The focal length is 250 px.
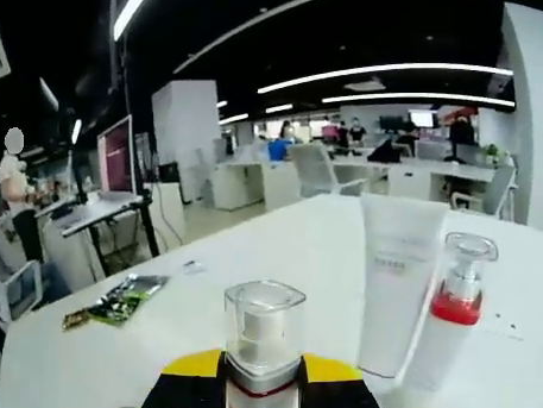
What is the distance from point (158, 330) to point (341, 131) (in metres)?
5.325

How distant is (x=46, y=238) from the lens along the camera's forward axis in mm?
1132

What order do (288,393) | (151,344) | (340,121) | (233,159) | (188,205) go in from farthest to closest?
(340,121) → (188,205) → (233,159) → (151,344) → (288,393)

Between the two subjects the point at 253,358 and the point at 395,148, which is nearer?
the point at 253,358

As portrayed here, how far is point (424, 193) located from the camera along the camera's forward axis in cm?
182.6

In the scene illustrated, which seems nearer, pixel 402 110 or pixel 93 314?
pixel 93 314

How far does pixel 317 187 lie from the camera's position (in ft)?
6.333

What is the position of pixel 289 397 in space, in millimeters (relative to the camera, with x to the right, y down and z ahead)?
(9, 83, 85)

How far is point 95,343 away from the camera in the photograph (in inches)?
10.21

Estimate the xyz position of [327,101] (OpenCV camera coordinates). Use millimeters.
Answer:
(1274, -2373, 5358)

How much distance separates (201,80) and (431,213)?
5.131m

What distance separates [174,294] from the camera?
0.393m

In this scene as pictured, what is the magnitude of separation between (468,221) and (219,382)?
833mm

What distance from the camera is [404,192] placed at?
1.939 meters

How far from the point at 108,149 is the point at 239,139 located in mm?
4871

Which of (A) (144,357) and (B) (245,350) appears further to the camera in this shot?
(A) (144,357)

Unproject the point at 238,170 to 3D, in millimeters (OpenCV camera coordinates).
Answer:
(-487, -498, 3689)

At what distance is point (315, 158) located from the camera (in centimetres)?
181.5

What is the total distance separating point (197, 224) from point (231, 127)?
9.504 ft

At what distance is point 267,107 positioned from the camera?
17.654 ft

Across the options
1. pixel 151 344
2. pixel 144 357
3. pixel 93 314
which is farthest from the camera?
pixel 93 314

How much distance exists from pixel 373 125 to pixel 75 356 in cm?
572.2

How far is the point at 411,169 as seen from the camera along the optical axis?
1890 mm
